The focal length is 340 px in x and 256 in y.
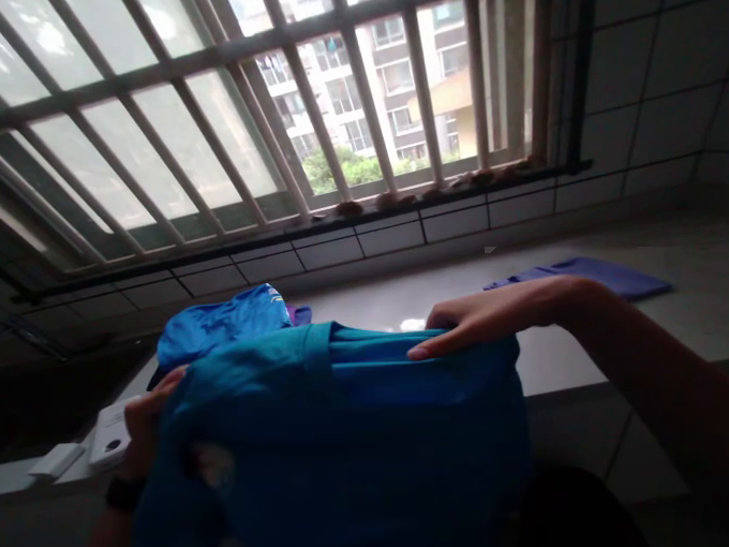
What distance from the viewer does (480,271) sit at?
77.4cm

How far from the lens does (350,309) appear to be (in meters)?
0.701

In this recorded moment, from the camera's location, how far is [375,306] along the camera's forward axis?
2.299ft

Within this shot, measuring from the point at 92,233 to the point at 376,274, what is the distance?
636mm

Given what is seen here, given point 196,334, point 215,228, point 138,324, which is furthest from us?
point 138,324

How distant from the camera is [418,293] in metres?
0.727

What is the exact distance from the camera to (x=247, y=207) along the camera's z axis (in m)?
0.767

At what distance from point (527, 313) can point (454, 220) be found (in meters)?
0.619

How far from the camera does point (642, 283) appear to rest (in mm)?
529

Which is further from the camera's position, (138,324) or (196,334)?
(138,324)

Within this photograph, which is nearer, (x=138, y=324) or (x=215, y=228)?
(x=215, y=228)

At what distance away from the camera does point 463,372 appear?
0.731ft

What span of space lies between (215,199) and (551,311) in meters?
0.781

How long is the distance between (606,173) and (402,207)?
0.428m

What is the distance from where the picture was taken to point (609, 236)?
2.494 ft

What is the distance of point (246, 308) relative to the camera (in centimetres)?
58.1

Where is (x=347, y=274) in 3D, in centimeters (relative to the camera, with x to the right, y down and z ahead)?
(-4.1, 0.6, 83.2)

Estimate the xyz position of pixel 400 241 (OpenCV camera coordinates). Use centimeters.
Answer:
(8.5, -9.6, 82.0)

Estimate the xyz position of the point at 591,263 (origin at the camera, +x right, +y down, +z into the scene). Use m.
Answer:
(0.412, -0.022, 0.626)

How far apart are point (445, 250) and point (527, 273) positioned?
0.227 metres

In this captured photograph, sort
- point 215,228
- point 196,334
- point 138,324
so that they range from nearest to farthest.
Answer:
point 196,334 < point 215,228 < point 138,324

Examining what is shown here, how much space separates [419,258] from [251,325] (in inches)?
18.25
